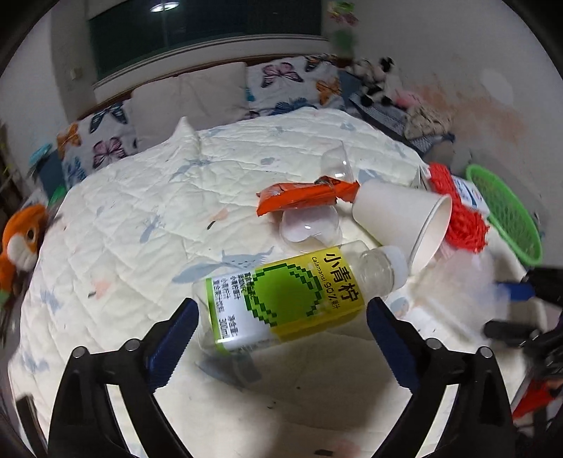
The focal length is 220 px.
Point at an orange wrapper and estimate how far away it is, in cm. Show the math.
Location: (282, 196)
Edges: (259, 201), (359, 186)
Size in pixels = sqrt((359 - 259)^2 + (201 - 186)^2) = 101 px
Actual size: about 8.7 cm
Distance = focal length * actual size / size in pixels = 220 * 8.7 / 101 = 19.0 cm
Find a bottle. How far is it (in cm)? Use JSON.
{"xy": [299, 296], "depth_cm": 13.3}
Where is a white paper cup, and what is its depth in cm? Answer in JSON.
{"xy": [407, 218], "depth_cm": 15.0}
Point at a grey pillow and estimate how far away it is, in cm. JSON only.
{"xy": [210, 96], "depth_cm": 80.8}
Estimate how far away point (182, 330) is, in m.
0.088
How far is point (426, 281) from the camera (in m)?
0.179
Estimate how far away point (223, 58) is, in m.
1.227
